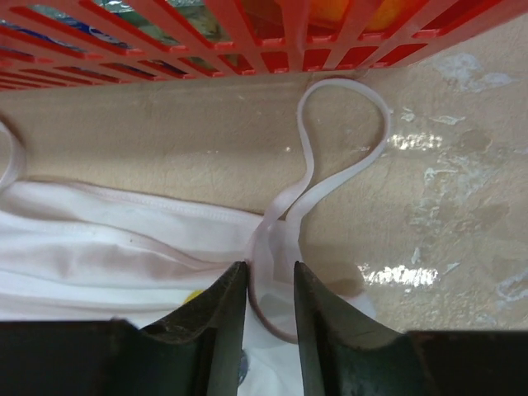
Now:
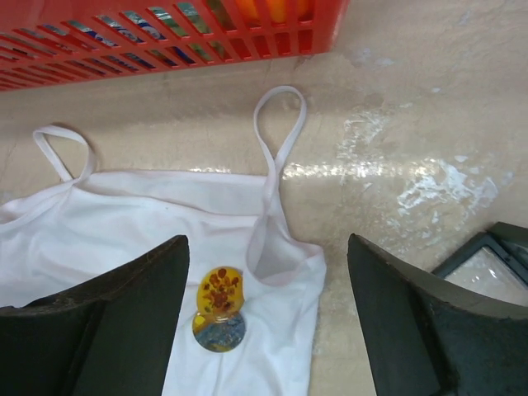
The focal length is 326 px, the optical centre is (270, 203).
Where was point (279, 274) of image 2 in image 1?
hidden
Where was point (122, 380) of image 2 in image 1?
on the gripper
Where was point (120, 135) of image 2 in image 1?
[76, 174]
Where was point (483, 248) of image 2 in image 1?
out of view
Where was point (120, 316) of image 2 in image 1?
on the gripper
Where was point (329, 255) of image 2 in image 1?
hidden
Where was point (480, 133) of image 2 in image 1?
out of view
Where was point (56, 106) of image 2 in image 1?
out of view
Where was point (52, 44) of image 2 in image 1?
out of view
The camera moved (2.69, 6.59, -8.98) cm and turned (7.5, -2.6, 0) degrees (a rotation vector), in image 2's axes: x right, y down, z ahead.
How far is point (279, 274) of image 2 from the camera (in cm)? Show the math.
Match in image 1: hidden, so can't triangulate
Depth ≈ 25.7 cm
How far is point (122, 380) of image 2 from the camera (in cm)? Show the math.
Match in image 1: it moves with the camera, so can't triangulate
Depth ≈ 8.2 cm
